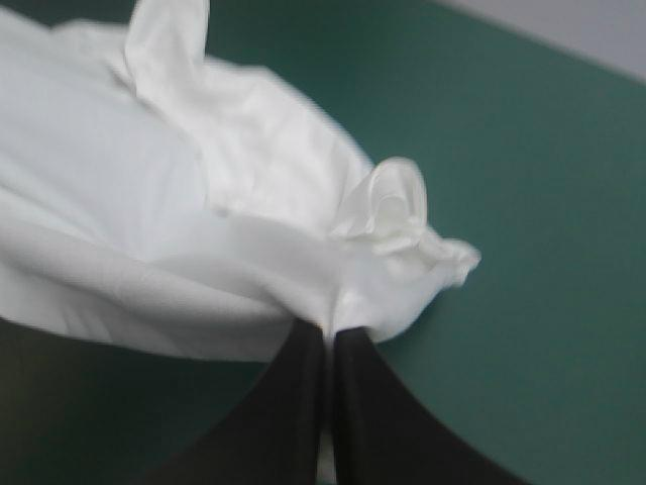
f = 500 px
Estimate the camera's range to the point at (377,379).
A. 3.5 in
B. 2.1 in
A
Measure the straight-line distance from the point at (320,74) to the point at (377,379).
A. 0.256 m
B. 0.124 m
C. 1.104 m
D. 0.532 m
D
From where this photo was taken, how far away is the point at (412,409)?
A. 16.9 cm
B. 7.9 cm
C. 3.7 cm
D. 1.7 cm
B
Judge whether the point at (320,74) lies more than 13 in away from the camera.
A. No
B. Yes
B
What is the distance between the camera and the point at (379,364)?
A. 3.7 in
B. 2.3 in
A
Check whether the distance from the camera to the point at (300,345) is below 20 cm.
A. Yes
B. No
A
